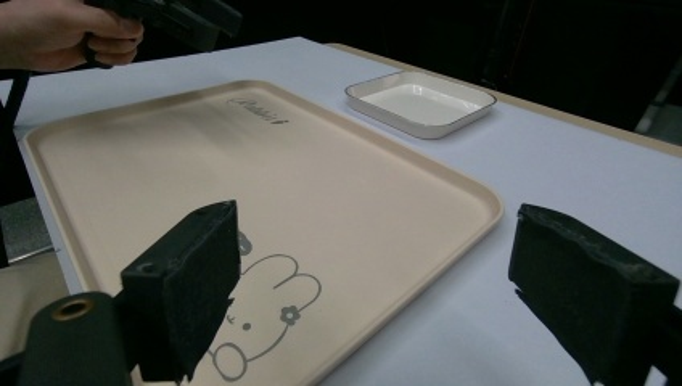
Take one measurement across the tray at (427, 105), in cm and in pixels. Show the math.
Real span ~ 15.6 cm
Opposite edges: (354, 85), (471, 120)
Apparent span = sqrt((471 - 354)**2 + (120 - 85)**2) = 122 px
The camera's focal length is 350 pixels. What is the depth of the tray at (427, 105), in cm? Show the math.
Depth = focal length * real span / apparent span = 350 * 15.6 / 122 = 44.8 cm
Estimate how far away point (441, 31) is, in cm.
172.1
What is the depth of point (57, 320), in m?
0.056
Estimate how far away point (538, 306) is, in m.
0.087
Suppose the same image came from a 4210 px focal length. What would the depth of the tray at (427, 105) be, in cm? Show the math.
Depth = focal length * real span / apparent span = 4210 * 15.6 / 122 = 538.3 cm
